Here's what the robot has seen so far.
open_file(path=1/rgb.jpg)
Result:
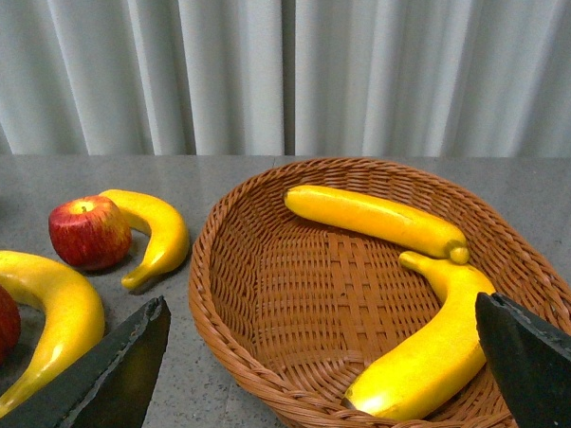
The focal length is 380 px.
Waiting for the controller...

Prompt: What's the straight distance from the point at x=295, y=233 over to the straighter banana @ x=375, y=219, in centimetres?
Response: 8.6

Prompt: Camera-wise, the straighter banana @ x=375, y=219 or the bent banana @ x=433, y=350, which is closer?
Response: bent banana

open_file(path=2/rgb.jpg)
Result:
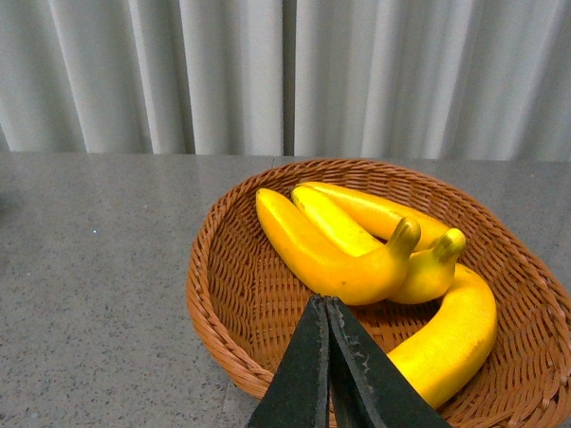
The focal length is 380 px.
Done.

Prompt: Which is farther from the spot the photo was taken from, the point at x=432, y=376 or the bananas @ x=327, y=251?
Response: bananas @ x=327, y=251

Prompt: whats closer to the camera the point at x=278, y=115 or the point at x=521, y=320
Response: point at x=521, y=320

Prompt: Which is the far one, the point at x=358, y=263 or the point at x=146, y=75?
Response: point at x=146, y=75

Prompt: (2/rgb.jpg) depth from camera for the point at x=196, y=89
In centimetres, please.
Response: 62.3

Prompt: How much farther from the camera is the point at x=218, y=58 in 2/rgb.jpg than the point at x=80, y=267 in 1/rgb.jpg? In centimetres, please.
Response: 26.6

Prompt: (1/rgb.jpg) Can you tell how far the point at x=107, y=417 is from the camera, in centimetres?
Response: 7.0

